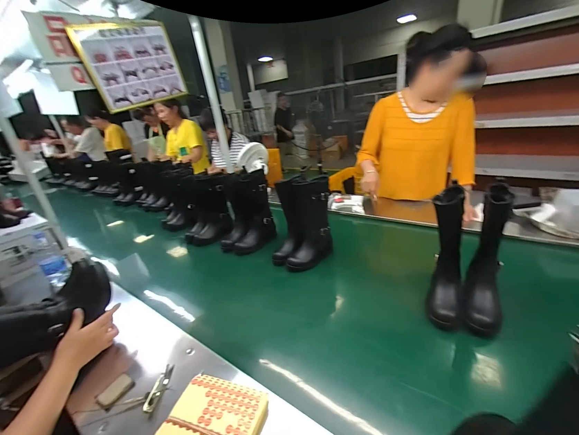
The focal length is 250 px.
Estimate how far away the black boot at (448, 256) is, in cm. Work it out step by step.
Opposite edges: (454, 181), (444, 330)
Actual size across the view ≈ 36.2 cm
Size in the image = √((454 − 444)² + (330 − 181)²) = 149 px
Distance from the camera = focal length × actual size ÷ size in the image = 250 × 36.2 ÷ 149 = 60.7 cm
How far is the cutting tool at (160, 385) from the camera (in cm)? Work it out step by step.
Opposite edges: (173, 364), (144, 412)
Actual size across the view ≈ 11.7 cm
Size in the image = √((173 − 144)² + (412 − 364)²) = 56 px
Distance from the camera = focal length × actual size ÷ size in the image = 250 × 11.7 ÷ 56 = 52.2 cm
